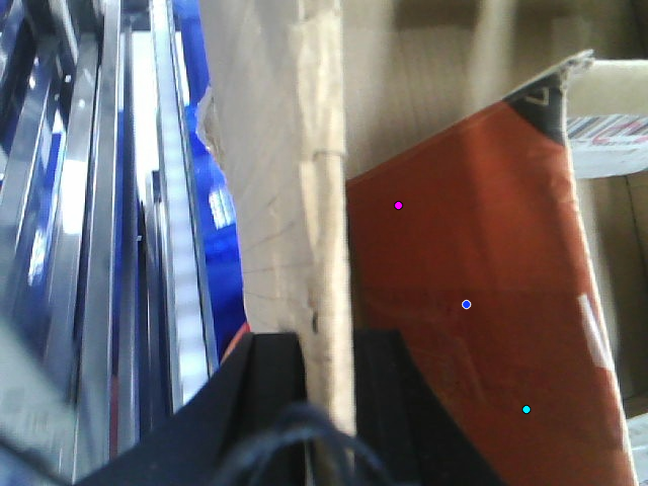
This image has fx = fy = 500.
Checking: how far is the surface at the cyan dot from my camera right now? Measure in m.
0.176 meters
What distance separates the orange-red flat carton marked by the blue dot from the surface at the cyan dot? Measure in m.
0.041 meters
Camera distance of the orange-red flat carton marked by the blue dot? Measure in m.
0.196 meters
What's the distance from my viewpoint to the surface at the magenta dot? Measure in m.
0.233 meters
